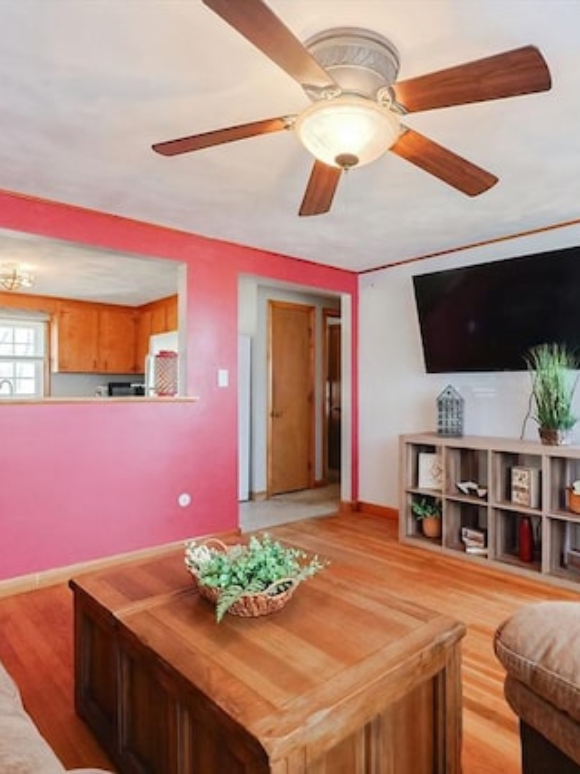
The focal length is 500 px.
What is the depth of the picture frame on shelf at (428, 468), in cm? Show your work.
Endpoints: (430, 452), (430, 489)
Physical size ≈ 27.7 cm
Apparent size = 489 - 452 = 37 px
Depth = focal length · physical size / apparent size = 500 · 27.7 / 37 = 374.3 cm
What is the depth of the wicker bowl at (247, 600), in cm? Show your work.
Endpoints: (192, 577), (302, 582)
Physical size ≈ 30.6 cm
Apparent size = √((302 - 192)² + (582 - 577)²) = 110 px
Depth = focal length · physical size / apparent size = 500 · 30.6 / 110 = 139.1 cm
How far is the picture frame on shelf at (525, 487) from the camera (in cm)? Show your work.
Endpoints: (525, 466), (525, 507)
Physical size ≈ 25.5 cm
Apparent size = 507 - 466 = 41 px
Depth = focal length · physical size / apparent size = 500 · 25.5 / 41 = 311.0 cm
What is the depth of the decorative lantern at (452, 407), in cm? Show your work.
Endpoints: (450, 384), (450, 436)
Physical size ≈ 39.3 cm
Apparent size = 436 - 384 = 52 px
Depth = focal length · physical size / apparent size = 500 · 39.3 / 52 = 377.9 cm
